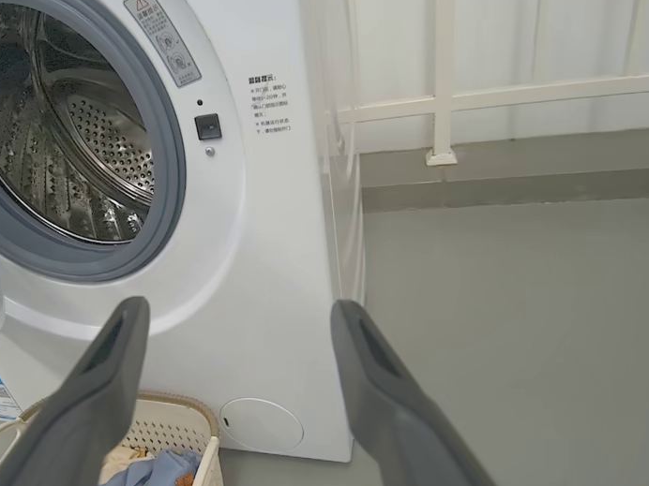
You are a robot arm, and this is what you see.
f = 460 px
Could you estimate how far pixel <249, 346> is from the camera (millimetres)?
498 mm

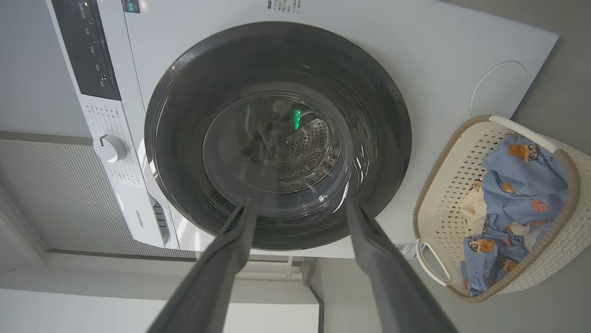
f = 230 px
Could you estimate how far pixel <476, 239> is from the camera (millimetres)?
424 mm

